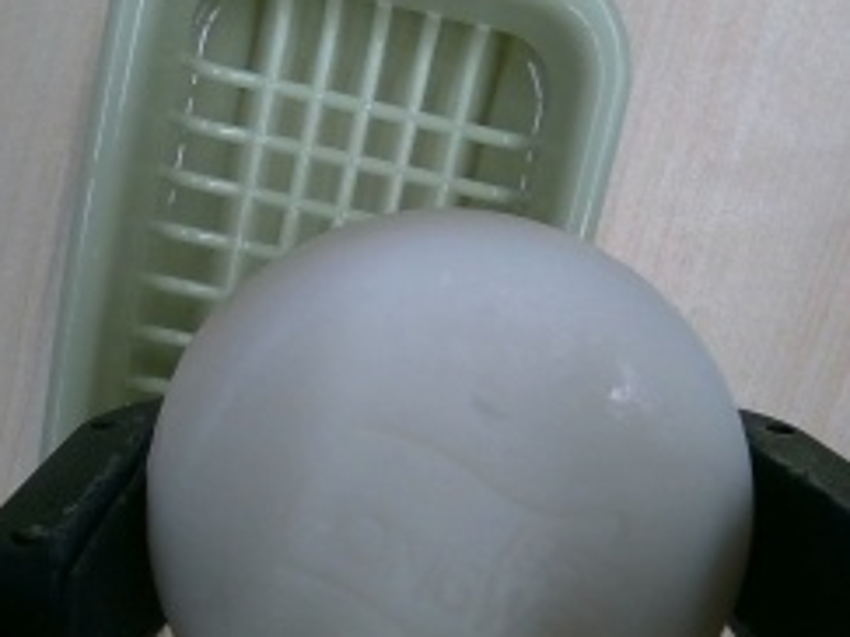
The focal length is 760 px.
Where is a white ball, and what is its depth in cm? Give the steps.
Location: (449, 467)
Edge pixels: (152, 505), (750, 505)
Size in the image = 750 - 152 = 598 px
Real size ≈ 6.1 cm
Distance = focal length * real size / size in the image = 760 * 6.1 / 598 = 7.8 cm
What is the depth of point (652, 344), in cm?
7.3
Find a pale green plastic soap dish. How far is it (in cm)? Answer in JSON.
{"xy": [316, 106], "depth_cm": 13.5}
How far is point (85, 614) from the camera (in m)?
0.069
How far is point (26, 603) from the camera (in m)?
0.066
